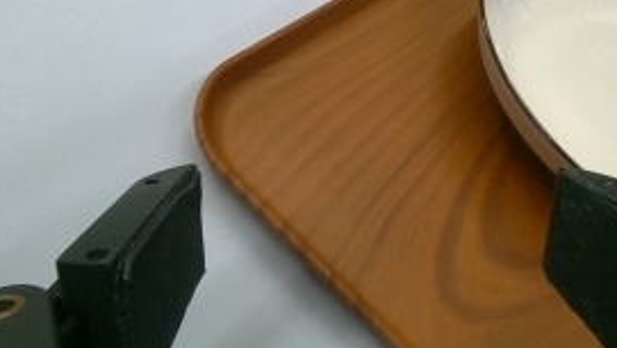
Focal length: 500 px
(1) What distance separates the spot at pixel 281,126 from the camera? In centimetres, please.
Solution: Looks like 18.5 centimetres.
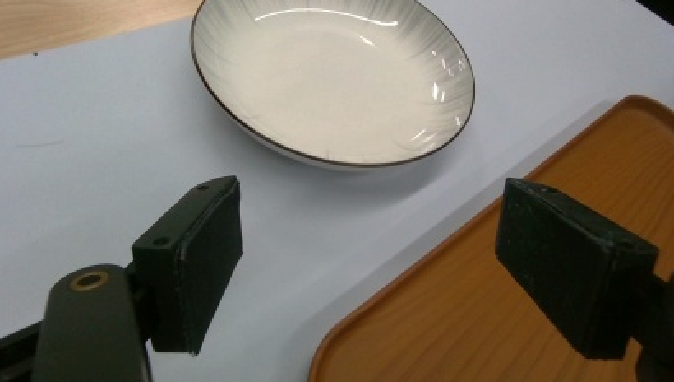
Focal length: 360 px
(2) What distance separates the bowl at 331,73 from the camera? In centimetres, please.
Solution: Looks like 25.1 centimetres.
